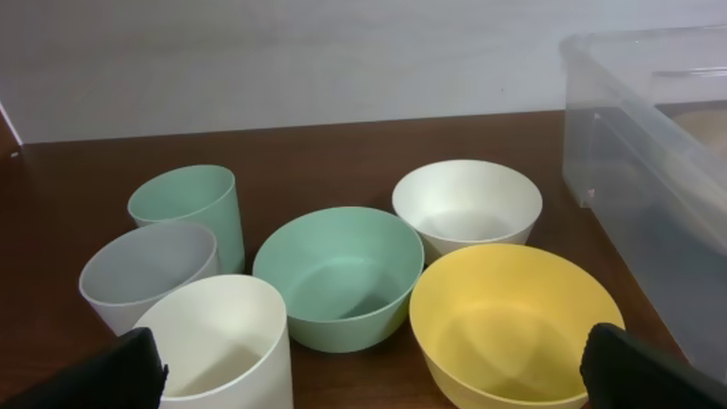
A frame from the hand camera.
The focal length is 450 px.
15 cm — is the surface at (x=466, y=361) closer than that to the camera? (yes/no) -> no
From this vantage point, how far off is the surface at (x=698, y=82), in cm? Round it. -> about 40 cm
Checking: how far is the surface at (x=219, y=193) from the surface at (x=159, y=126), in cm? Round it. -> about 35 cm
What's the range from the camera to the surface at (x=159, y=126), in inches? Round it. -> about 25 in
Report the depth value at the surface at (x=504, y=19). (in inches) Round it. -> about 21 in
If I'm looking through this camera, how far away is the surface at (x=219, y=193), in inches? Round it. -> about 14 in
